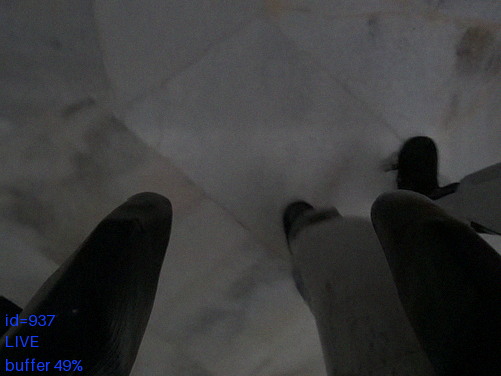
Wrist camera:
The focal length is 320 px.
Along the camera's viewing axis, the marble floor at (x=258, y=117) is 59.0 cm out.
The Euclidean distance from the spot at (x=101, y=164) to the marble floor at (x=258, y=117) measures 31.2 cm.
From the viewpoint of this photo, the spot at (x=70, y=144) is 60.2 cm away.
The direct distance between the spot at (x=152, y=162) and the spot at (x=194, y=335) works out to 35.4 cm.
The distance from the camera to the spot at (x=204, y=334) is 63.3 cm.
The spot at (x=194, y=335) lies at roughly 63.4 cm from the camera.
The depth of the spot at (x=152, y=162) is 60.1 cm.
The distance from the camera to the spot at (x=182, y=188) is 60.4 cm.
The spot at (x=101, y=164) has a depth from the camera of 60.4 cm.
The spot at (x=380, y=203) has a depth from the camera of 10.0 cm.
